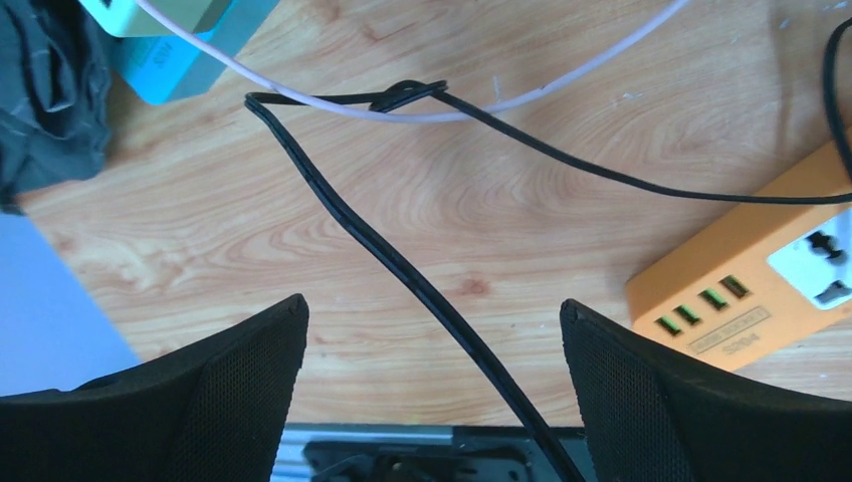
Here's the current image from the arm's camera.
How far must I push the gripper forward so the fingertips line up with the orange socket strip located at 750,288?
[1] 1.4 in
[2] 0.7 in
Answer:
[2] 0.7 in
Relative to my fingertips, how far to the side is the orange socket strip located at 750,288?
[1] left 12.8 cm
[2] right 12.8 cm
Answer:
[2] right 12.8 cm
